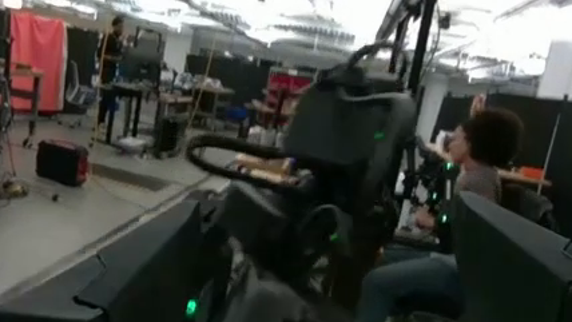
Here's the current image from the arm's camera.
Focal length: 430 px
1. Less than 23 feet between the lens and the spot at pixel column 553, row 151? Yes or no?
yes
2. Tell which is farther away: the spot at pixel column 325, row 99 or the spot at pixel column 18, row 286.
the spot at pixel column 18, row 286
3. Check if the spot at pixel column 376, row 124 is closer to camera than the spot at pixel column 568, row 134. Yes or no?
yes
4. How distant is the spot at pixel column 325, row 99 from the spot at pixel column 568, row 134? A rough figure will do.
13 feet
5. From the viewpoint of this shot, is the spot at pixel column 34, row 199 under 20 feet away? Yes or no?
yes
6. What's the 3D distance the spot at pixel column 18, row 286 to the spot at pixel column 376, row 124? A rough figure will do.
9 feet
